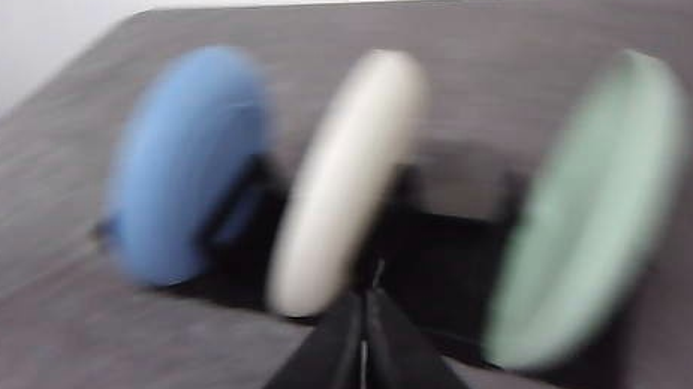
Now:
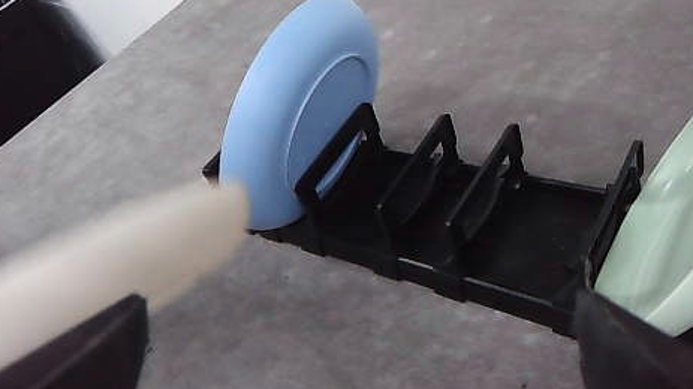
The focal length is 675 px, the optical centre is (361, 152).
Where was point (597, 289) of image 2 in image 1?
[482, 313]
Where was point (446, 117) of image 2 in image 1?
hidden
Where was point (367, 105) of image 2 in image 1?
[257, 155]
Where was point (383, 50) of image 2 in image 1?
[279, 102]
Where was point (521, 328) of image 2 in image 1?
hidden
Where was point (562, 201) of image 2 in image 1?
[448, 234]
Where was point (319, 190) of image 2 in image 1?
[220, 241]
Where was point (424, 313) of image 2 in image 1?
hidden
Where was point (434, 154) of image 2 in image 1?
hidden
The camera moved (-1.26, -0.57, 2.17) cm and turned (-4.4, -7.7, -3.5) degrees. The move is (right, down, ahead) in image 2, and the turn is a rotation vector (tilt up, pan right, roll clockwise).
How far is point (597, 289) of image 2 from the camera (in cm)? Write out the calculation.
In image 1: (482, 313)
Lens distortion: small
With the camera's turn undone = (482, 313) rotated by (4.4, 7.7, 3.5) degrees = (567, 273)
Parallax in x = 567 - 597 = -30 px
Pixels from centre = 567 - 361 = 206 px
Depth = (focal length · move right - pixels from centre · move ahead) / parallax = (675 · (-1.26) - 206 · 2.17) / (-30) = (-850.5 - 447.02) / (-30) = -1297.52 / (-30) = 43.3 cm
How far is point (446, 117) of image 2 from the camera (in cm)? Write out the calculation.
In image 1: hidden, so can't triangulate
Depth ≈ 52.6 cm
